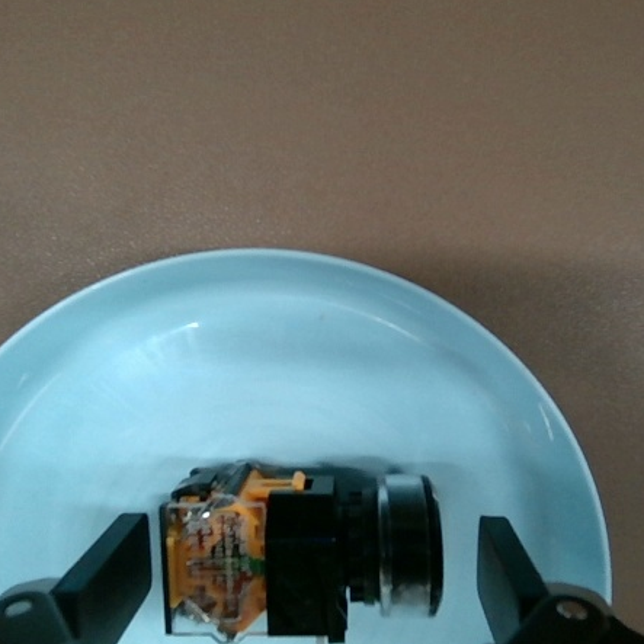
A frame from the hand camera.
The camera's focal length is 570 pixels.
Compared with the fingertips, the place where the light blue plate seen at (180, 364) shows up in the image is higher.
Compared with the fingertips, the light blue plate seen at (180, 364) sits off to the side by 3.5 cm to the left.
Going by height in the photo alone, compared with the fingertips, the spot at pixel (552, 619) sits lower.
